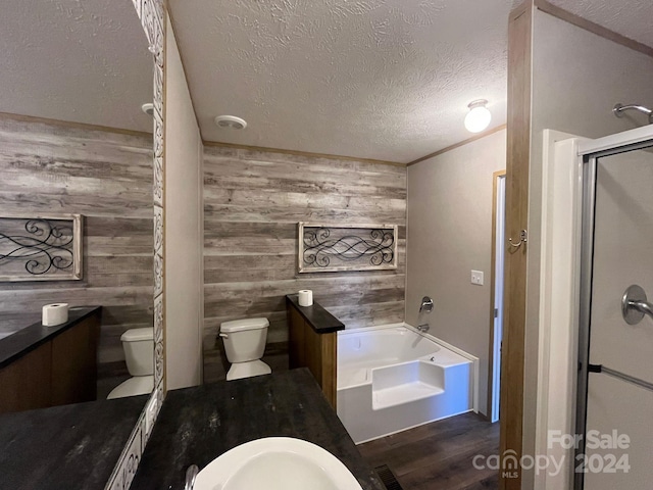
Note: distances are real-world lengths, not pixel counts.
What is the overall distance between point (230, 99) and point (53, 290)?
1.57 m

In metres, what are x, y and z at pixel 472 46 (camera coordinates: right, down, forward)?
(0.69, -0.94, 1.21)

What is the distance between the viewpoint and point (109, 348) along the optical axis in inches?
24.0

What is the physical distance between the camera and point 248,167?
8.14ft

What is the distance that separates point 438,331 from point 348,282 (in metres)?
1.05

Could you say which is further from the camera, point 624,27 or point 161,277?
point 624,27

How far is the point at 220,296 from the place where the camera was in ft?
7.97

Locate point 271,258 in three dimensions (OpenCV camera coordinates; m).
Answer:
(-0.55, 0.14, 2.57)

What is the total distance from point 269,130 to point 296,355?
1.98 m

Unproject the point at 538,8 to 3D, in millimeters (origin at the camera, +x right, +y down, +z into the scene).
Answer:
(845, -943, 1018)

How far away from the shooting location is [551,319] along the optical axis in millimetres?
1066

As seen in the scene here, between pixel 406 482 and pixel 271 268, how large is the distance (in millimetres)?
1897

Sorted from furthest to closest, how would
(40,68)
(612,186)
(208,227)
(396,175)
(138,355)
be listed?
(396,175)
(208,227)
(612,186)
(138,355)
(40,68)

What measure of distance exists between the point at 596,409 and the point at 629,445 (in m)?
0.19

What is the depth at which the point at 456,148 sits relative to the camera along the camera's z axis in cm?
245

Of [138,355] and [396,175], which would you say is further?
[396,175]

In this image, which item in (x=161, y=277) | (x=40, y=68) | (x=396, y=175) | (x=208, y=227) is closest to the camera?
(x=40, y=68)

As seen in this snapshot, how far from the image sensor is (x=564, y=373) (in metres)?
1.09

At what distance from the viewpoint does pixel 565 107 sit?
1.09m

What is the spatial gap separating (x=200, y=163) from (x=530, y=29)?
2.23m

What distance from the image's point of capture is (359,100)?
1669mm

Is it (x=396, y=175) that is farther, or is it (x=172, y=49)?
(x=396, y=175)

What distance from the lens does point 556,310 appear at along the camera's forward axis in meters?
1.07
